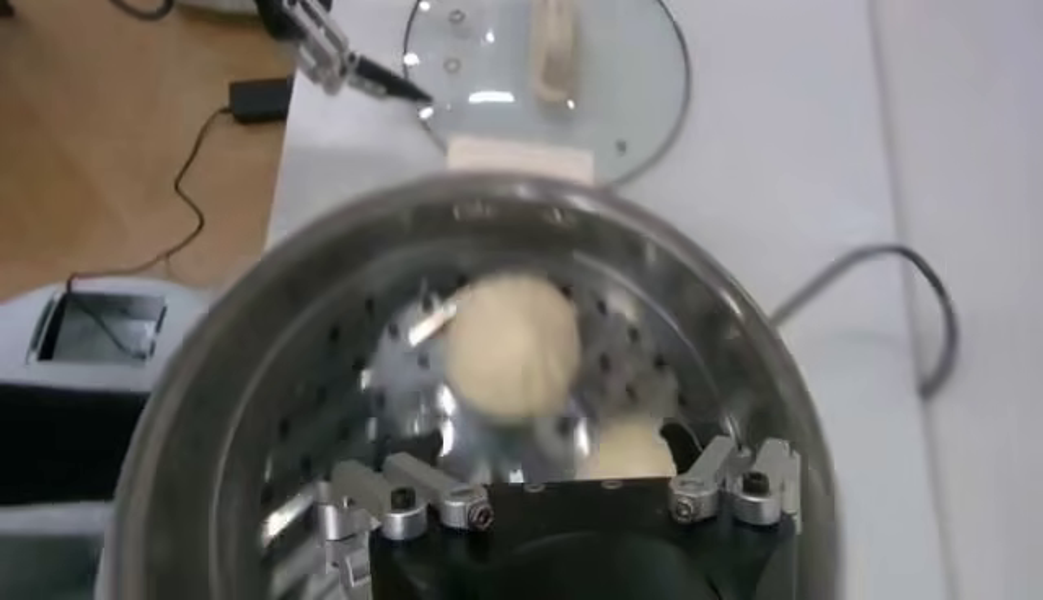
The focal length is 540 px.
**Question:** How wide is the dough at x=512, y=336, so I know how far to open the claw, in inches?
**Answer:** 2.8 inches

